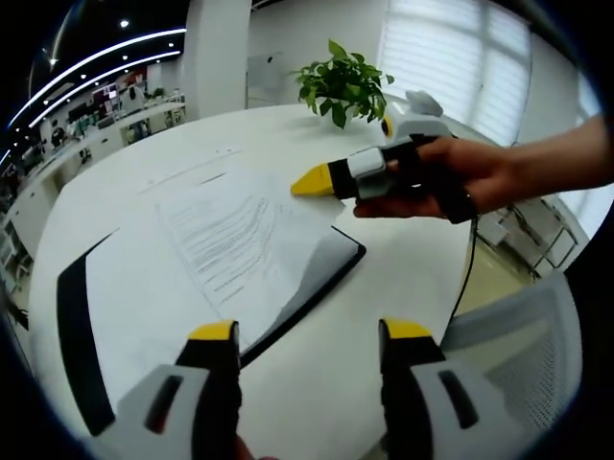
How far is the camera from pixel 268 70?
2408 millimetres

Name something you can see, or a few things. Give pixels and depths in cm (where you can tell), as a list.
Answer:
- page [231,241]: 25.1 cm
- mesh chair [518,335]

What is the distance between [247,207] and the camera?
1.004ft

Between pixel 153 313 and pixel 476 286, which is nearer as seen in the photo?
pixel 153 313

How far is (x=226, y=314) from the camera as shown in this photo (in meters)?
0.179

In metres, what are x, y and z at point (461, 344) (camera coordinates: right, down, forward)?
(0.187, 0.141, 0.164)

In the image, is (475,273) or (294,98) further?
(294,98)

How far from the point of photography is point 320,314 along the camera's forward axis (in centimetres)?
20.1

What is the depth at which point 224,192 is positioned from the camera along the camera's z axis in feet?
1.092

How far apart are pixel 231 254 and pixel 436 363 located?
23.4 centimetres

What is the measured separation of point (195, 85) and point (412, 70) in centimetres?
259.1

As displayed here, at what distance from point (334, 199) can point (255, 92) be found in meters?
3.599

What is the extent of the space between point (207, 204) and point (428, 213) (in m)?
0.315

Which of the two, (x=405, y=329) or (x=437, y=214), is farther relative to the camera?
(x=437, y=214)

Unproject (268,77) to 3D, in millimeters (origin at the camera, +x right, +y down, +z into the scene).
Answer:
(-649, -2421, 2482)

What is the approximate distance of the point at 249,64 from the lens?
2492 mm

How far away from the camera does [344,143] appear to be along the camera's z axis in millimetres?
612

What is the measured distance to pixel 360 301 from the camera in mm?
216
